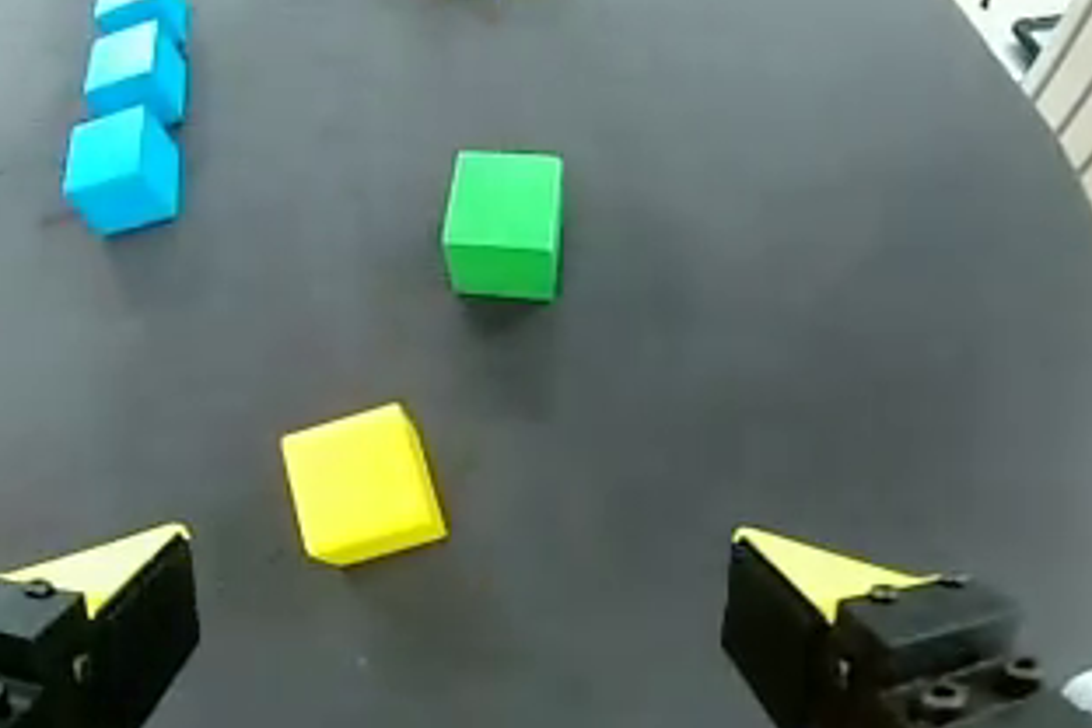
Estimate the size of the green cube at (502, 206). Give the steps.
Physical size ≈ 3.9 cm
Opposite edges: (498, 295), (505, 155)
Size in the image = √((505 - 498)² + (295 - 155)²) = 140 px
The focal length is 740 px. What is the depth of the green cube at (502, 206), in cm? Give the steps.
Distance = focal length × physical size / size in the image = 740 × 3.9 / 140 = 20.6 cm
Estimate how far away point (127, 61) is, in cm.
24.6
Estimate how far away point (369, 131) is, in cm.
25.2
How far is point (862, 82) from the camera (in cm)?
23.8
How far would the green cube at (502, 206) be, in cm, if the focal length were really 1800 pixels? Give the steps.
Distance = focal length × physical size / size in the image = 1800 × 3.9 / 140 = 50.1 cm
